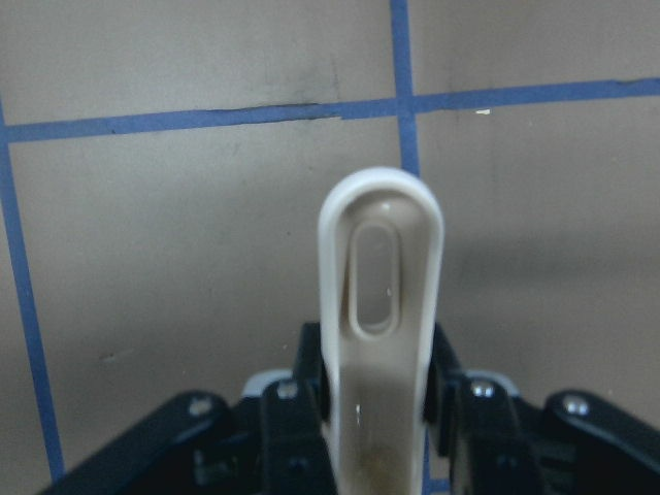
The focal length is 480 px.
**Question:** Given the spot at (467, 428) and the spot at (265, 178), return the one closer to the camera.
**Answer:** The spot at (467, 428)

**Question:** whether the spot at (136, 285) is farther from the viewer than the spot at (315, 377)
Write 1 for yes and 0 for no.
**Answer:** 1

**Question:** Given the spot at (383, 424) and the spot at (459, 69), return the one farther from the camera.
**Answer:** The spot at (459, 69)

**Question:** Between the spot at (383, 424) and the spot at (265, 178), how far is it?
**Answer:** Around 16.0 cm

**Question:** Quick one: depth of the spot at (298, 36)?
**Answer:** Around 26.5 cm

